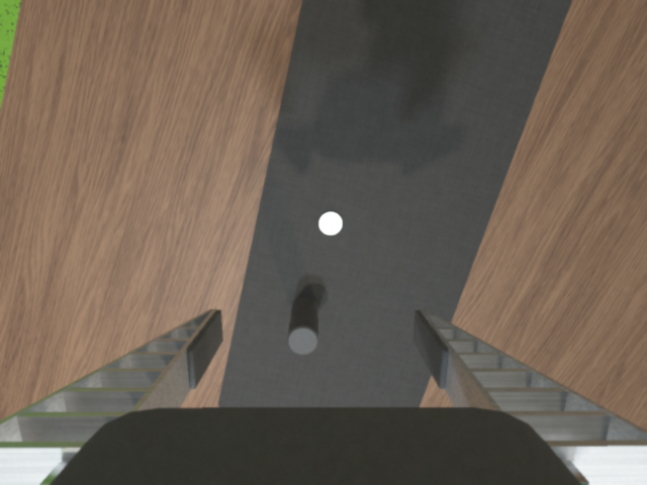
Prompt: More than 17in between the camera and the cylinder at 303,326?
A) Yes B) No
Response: B

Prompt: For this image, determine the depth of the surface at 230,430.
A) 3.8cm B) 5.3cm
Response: B

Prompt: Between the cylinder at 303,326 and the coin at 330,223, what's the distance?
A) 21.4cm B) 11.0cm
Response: B

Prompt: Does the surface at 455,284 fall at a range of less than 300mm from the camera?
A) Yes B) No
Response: B

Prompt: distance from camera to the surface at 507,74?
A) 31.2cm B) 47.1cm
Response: A

